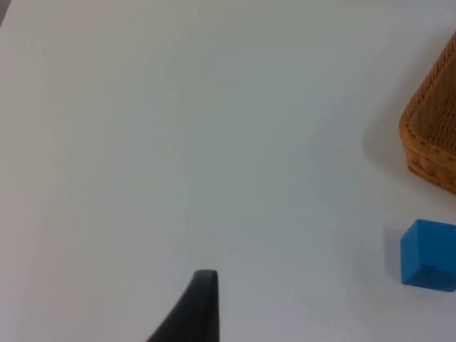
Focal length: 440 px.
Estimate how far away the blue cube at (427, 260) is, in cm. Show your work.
Actual size ~ 6.6 cm
Edges: (427, 220), (427, 288)
Size in the image = 288 - 220 = 68 px
Depth = focal length * actual size / size in the image = 440 * 6.6 / 68 = 42.7 cm
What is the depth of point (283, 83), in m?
0.57
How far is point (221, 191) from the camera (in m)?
0.48
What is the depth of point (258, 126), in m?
0.54
